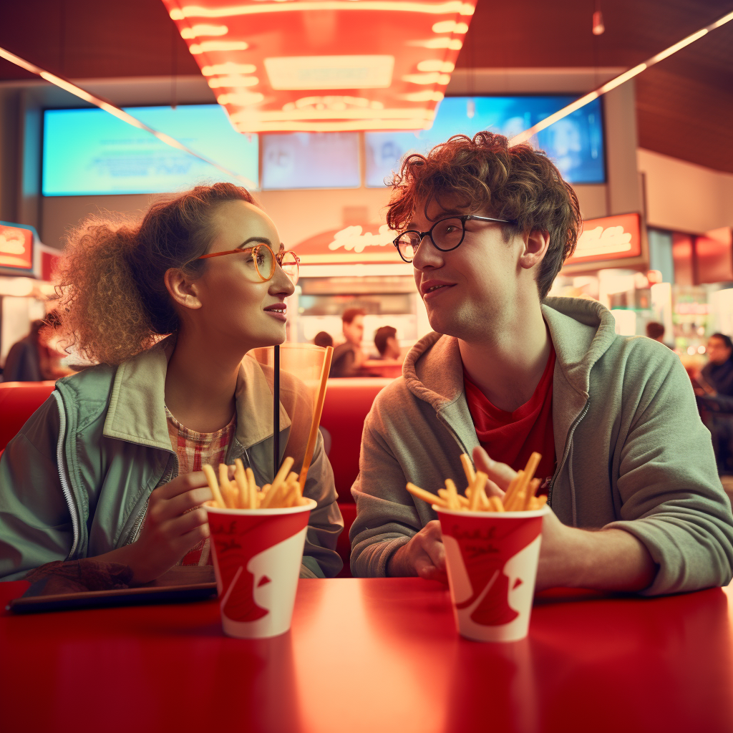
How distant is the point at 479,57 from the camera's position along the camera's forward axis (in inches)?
333

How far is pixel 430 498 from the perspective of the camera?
0.79 meters

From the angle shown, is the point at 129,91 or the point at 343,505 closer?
the point at 343,505

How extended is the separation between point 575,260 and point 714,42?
3.23 m

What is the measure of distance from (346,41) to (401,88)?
50cm

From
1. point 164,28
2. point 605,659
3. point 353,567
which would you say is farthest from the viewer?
point 164,28

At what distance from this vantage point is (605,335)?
4.78 feet

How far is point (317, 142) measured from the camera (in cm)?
954

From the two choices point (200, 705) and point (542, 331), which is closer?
point (200, 705)

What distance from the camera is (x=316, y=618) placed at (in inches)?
33.9

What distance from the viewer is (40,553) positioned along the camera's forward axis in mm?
1354

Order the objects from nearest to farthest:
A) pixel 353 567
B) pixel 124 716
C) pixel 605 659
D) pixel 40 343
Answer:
1. pixel 124 716
2. pixel 605 659
3. pixel 353 567
4. pixel 40 343

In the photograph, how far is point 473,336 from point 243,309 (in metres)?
0.59

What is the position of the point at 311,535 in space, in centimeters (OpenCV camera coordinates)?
(-14, 44, 159)

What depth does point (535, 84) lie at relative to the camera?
9.38 meters

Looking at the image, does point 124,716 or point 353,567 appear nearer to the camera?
point 124,716

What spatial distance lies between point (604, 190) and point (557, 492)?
9.14 metres

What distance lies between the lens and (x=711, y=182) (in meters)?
12.3

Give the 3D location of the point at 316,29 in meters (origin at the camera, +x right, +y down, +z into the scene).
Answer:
(-0.25, -1.70, 3.11)

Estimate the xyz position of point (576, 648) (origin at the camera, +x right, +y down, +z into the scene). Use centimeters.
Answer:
(25, 34, 73)

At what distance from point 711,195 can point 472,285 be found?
513 inches

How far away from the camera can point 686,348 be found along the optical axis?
1109 cm

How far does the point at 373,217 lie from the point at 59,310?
8.13 metres
